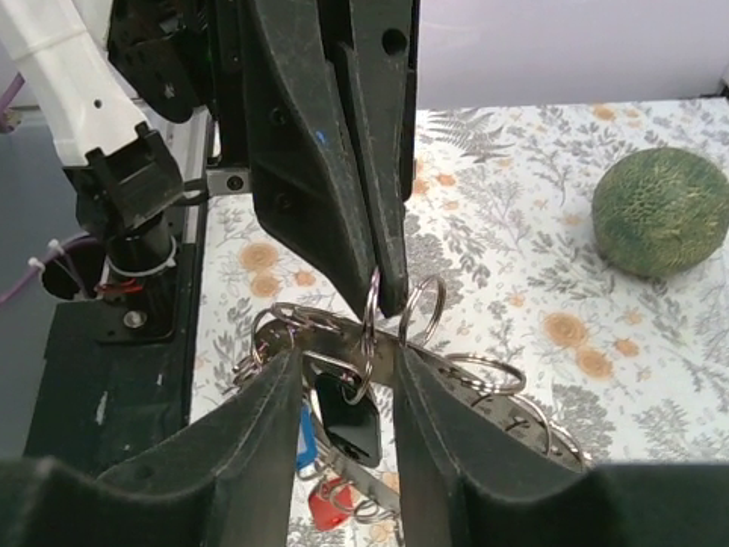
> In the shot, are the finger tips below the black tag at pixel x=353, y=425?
no
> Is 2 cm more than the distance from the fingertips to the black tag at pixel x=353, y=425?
no
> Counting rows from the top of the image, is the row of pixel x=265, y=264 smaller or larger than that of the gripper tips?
smaller
